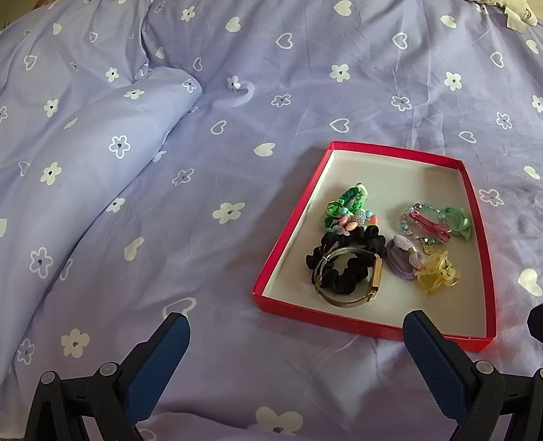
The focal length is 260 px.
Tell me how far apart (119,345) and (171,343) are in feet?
0.61

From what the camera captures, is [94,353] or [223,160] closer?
[94,353]

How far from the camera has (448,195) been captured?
29.2 centimetres

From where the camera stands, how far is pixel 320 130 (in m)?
0.44

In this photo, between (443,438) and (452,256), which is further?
(452,256)

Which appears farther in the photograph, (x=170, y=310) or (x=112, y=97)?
(x=112, y=97)

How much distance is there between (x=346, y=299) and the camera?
0.22m

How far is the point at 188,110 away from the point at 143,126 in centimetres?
15.7

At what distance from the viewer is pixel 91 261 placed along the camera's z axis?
307 millimetres

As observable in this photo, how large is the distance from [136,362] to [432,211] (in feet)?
1.05

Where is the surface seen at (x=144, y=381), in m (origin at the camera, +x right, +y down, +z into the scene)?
(-0.044, 0.052, 0.067)

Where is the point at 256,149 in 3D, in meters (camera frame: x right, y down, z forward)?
(-0.028, -0.122, 0.435)

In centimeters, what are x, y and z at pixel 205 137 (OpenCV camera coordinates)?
(-13.6, -16.9, 49.9)

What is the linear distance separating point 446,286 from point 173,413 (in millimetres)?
274

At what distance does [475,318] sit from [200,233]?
1.039 feet

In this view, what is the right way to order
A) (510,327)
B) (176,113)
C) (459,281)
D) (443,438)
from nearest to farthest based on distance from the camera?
(443,438) < (510,327) < (459,281) < (176,113)

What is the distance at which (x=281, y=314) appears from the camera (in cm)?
21.2

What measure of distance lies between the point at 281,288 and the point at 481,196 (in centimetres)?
30.8

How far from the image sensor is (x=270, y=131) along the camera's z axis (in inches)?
18.10

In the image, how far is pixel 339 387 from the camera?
15.9cm

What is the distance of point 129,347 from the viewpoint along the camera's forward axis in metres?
0.21

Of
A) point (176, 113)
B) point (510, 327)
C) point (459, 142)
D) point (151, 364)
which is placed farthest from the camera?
point (176, 113)

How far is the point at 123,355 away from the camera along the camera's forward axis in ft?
0.66
